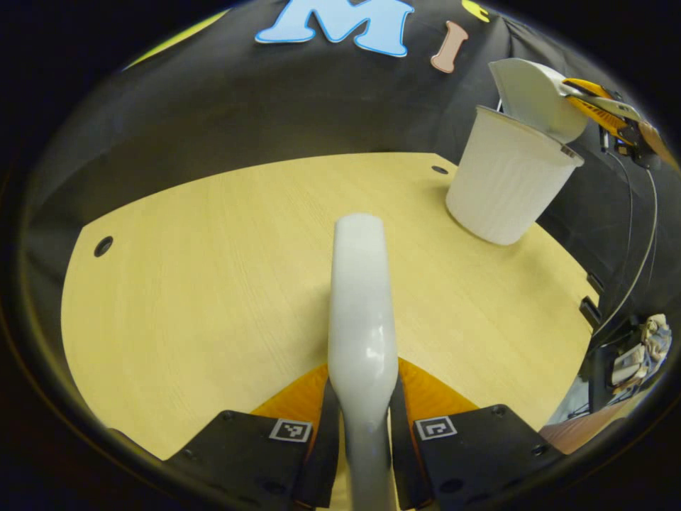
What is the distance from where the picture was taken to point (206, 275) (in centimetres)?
27.4

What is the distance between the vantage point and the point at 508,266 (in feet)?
1.23

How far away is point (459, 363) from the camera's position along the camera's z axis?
0.22 meters

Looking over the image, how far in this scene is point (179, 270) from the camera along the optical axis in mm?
271

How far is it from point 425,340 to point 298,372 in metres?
0.16

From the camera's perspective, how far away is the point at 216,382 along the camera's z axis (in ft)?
0.58

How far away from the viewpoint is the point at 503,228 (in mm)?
380

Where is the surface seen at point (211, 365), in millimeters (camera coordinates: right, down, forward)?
(-143, 133, 190)

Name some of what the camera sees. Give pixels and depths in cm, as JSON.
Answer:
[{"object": "white plastic broom handle", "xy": [362, 297], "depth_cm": 12.6}, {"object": "pale wooden table", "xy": [205, 284], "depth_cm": 26.3}, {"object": "white ribbed garbage bin", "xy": [506, 186], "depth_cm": 31.5}]

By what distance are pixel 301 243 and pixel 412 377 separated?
27.2cm

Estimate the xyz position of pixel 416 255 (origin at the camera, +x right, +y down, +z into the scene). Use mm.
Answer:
(124, -1, 358)

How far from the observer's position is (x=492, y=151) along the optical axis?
298 mm

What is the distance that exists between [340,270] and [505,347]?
0.29 meters

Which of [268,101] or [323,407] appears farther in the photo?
[268,101]

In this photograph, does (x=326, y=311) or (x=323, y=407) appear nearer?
(x=323, y=407)

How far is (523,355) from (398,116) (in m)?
0.78

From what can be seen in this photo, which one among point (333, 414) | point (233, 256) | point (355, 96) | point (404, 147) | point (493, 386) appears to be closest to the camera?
point (333, 414)

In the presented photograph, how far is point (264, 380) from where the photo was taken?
0.19 metres
